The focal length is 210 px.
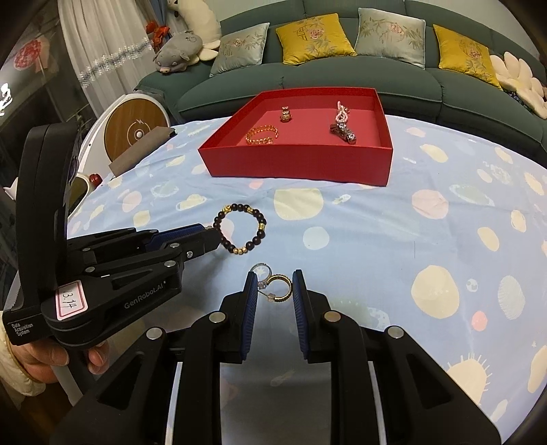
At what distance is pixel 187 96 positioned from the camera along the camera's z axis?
3.378ft

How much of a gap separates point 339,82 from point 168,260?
886 millimetres

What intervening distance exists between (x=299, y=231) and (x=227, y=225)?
8.0cm

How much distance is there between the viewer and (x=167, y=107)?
108.2 centimetres

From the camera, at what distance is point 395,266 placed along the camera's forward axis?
0.15 metres

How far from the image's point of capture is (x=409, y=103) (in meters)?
0.61

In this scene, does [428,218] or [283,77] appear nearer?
[428,218]

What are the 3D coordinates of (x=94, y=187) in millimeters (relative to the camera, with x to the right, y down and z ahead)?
(-629, -123, 533)

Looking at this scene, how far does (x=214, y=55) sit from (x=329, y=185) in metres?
1.54

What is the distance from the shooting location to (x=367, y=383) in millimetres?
43

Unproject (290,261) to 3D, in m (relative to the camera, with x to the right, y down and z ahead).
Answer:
(0.015, 0.034, 0.182)

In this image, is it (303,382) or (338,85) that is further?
(338,85)

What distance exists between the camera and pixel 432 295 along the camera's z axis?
12.6cm

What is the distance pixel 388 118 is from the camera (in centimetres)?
31.0

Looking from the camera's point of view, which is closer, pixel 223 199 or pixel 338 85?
pixel 223 199

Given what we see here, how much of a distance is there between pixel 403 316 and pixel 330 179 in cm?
16.4

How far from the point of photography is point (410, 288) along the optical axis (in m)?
0.14

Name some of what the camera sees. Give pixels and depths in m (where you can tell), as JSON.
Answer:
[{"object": "silver ring", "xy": [262, 272]}, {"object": "red tray", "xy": [294, 164], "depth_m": 0.232}, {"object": "gold hoop earring", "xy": [279, 287]}, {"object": "dark bead bracelet", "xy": [239, 229]}]
